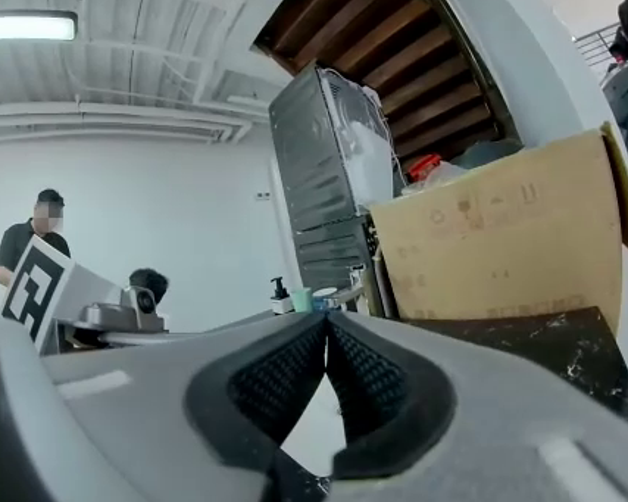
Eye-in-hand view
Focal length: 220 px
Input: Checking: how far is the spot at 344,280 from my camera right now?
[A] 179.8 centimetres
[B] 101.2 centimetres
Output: B
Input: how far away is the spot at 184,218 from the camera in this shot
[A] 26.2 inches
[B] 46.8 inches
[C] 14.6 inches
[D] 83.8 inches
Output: D
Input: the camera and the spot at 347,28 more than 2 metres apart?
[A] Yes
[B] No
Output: B
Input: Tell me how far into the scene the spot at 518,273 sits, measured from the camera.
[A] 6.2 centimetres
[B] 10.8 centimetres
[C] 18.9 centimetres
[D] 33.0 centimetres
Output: D
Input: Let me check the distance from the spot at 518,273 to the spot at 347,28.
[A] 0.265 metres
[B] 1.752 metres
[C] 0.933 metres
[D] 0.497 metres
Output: B
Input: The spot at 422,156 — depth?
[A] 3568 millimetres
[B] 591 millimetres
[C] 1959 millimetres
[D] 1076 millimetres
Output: C
